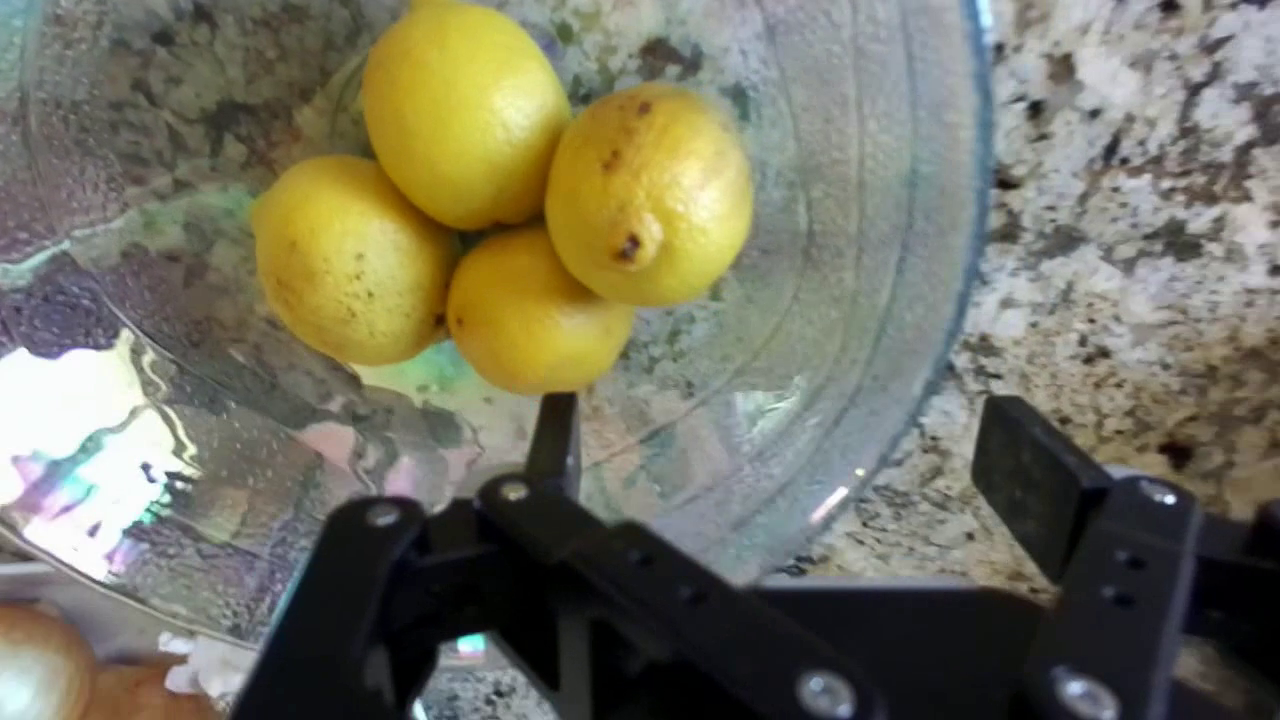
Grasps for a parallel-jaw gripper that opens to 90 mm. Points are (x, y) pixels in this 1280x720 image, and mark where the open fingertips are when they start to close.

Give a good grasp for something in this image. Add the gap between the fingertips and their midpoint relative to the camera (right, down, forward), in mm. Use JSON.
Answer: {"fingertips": [[512, 183], [786, 189]], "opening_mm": 77, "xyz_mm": [1, -49, 206]}

